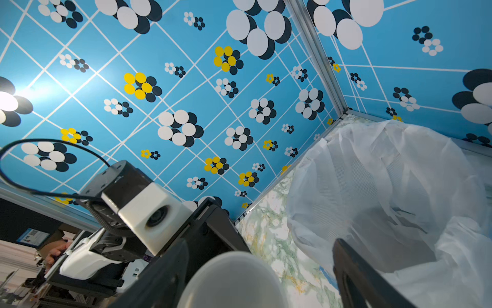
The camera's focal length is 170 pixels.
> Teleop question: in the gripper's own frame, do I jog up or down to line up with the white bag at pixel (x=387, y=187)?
down
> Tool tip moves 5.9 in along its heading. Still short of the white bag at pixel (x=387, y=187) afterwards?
yes
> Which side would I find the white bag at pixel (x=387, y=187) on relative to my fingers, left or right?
right
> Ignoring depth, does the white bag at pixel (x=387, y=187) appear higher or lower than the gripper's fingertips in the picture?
higher
